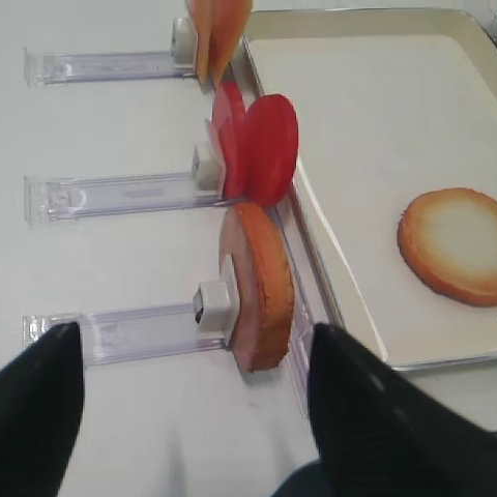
- Does the direction the gripper faces take it within 2 cm of the tomato slices at (255, 146)? Write 1 for yes and 0 for no.
- 0
- Would moving the gripper 16 cm in its pointing direction leave it still before the tomato slices at (255, 146)? Write 1 for yes and 0 for no.
- 1
